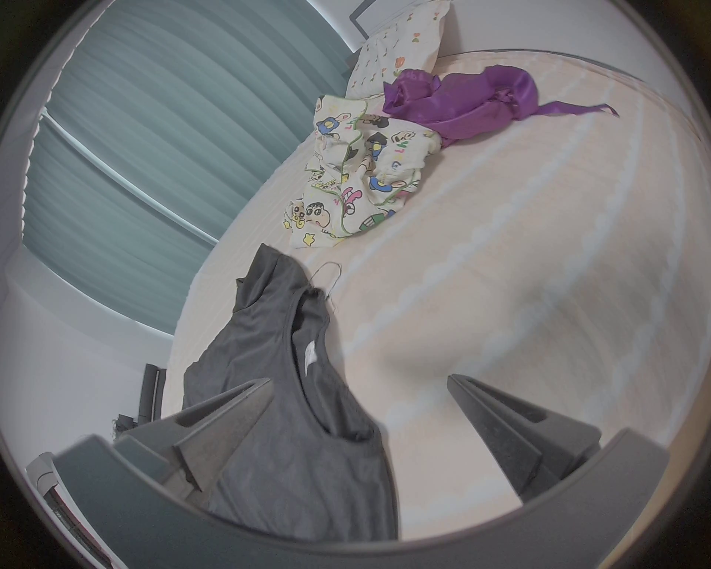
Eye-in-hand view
- viewer distance to point x=225, y=375: 27.8 cm
- camera depth of point x=501, y=325: 11.3 cm
- depth separation point x=459, y=448 to point x=371, y=391: 5.6 cm
- point x=243, y=313 depth from viewpoint: 32.3 cm
- point x=193, y=196 distance to camera: 109.4 cm
